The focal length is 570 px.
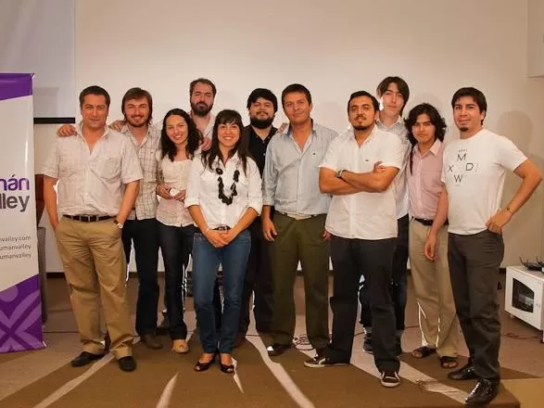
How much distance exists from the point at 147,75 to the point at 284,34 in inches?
62.2

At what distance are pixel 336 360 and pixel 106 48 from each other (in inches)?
171

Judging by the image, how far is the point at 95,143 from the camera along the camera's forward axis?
349 cm

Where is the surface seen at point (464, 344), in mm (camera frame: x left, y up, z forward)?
(-1357, -989, 4042)

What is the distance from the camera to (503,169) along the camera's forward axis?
3102 mm

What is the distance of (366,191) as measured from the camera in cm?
325

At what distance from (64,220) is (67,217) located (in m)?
0.03

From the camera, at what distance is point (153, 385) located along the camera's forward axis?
3267mm

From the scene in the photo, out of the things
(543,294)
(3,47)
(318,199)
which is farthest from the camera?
(3,47)

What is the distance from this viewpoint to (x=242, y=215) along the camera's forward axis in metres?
3.40

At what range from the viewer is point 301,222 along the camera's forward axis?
3.64m

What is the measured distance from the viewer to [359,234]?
129 inches

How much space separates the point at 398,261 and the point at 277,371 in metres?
1.08

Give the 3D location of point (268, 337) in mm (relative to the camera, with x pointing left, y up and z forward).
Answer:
(28, -981, 4176)

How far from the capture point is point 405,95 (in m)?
3.78

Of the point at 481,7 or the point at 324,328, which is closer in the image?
the point at 324,328

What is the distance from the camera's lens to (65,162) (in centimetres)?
345

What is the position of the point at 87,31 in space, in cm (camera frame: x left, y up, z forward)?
(200, 187, 614)

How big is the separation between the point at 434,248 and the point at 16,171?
2.76m

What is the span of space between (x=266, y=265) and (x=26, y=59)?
12.3 ft

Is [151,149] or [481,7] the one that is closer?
[151,149]

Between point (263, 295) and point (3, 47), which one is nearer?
point (263, 295)

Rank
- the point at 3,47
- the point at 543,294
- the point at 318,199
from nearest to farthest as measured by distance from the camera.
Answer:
the point at 318,199 < the point at 543,294 < the point at 3,47
